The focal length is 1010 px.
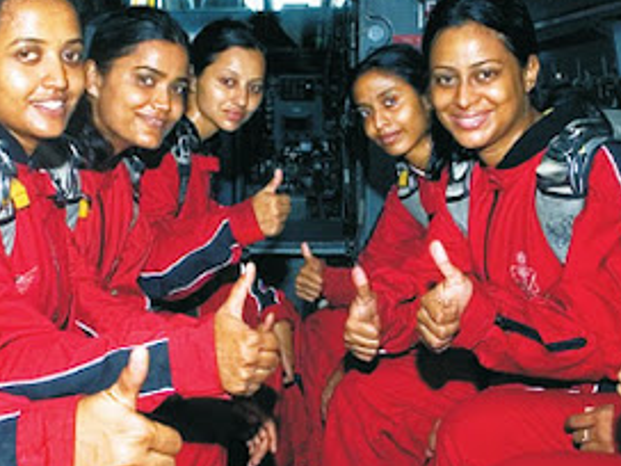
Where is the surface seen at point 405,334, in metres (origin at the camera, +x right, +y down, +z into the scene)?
(0.32, 0.34, 3.36)

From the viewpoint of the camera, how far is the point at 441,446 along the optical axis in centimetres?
285

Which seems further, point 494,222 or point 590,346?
point 494,222

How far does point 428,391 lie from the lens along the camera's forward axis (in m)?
3.44

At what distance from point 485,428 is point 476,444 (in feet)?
0.18

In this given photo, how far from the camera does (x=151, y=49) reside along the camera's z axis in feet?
12.1

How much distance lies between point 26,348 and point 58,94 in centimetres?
93

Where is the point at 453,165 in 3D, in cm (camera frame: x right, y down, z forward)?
(52, -24, 367)

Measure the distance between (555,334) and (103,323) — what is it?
1297mm

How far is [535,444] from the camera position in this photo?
280 centimetres

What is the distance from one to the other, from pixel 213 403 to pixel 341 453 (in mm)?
476

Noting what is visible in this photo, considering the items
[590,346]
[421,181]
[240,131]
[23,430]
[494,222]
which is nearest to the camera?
[23,430]

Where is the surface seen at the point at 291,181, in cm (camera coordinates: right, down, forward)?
(-15, -39, 781)

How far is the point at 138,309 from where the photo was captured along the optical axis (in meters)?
3.15

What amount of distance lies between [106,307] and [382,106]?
5.55 feet

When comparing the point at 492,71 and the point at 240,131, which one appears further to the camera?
the point at 240,131

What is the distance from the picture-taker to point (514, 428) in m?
2.81

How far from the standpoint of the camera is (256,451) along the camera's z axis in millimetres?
3643

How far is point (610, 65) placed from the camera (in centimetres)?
608

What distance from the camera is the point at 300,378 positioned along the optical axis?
4474 millimetres

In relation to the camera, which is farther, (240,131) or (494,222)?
(240,131)

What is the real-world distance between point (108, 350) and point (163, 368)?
0.81 feet

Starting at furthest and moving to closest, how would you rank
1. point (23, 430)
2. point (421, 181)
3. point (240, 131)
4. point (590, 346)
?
1. point (240, 131)
2. point (421, 181)
3. point (590, 346)
4. point (23, 430)
